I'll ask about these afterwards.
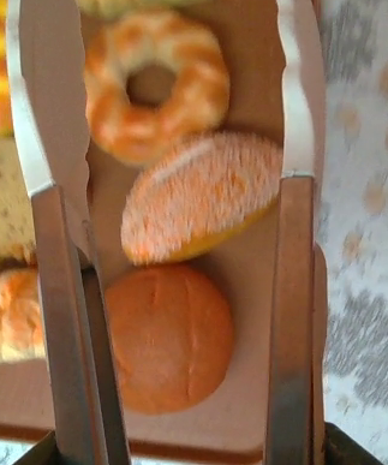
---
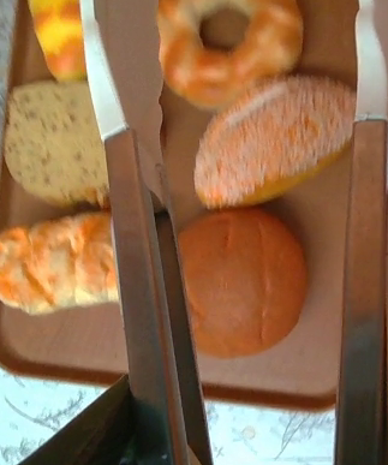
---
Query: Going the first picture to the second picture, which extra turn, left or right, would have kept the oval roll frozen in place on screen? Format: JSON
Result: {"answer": "right"}
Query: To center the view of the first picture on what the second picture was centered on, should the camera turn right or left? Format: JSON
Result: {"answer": "left"}
